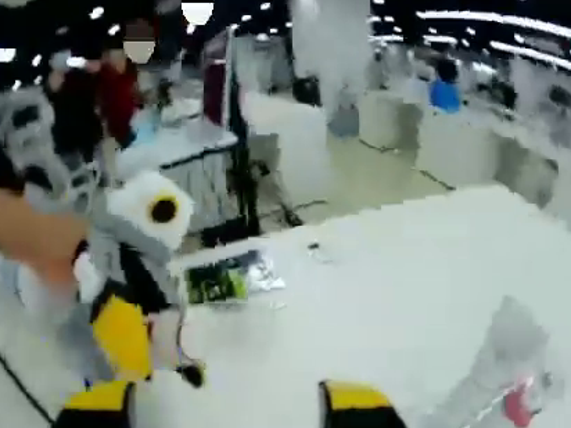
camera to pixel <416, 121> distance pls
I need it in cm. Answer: Estimated at 344.7 cm.
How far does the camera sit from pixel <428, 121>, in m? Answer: I'd say 2.497 m.
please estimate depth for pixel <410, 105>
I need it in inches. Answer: Looks like 131.3 in.
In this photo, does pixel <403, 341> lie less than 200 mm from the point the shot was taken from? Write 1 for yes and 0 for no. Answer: 0
